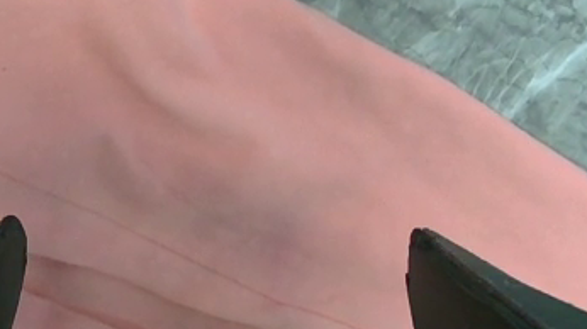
Q: how far are the fingertips from the salmon-pink cloth at <218, 165>? A rough figure will do.
Approx. 7 cm
